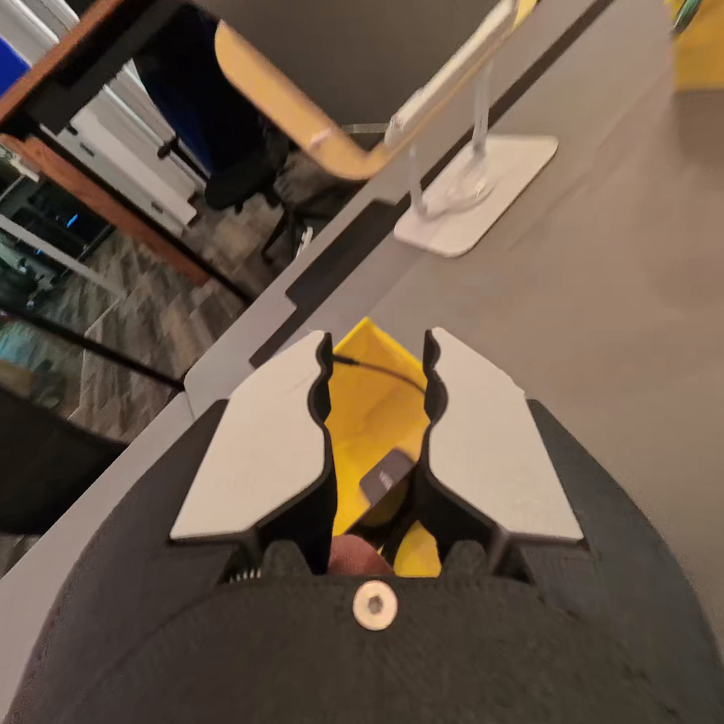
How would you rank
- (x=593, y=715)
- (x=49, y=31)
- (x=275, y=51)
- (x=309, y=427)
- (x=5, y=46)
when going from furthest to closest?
(x=49, y=31)
(x=5, y=46)
(x=275, y=51)
(x=309, y=427)
(x=593, y=715)

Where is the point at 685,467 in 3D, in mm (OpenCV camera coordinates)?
(239, 79, 247)

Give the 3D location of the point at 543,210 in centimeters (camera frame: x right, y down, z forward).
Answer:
(23.4, -19.2, 43.8)

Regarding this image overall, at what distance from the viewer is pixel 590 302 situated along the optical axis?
1.137ft

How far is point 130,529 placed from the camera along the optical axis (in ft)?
0.211

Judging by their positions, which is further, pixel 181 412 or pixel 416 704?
pixel 181 412

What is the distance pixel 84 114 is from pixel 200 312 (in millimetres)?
2043

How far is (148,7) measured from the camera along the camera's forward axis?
4.133ft

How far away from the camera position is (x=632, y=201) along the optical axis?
0.376 meters

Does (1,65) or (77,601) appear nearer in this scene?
(77,601)

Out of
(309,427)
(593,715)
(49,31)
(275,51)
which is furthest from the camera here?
(49,31)

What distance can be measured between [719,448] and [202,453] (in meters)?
0.339

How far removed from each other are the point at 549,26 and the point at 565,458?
0.923m

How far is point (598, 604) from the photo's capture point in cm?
5.1

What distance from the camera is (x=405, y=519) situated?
1.074 feet

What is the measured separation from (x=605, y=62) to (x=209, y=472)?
0.760 m

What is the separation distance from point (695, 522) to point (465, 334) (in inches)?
9.94

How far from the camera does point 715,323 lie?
0.279 metres

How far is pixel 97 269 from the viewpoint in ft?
16.606

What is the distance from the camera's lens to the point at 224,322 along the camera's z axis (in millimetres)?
2284

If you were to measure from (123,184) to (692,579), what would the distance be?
4.496 m

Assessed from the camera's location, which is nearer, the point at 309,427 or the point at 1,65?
the point at 309,427

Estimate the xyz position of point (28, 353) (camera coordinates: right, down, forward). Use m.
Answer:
(-3.767, -0.090, 4.175)
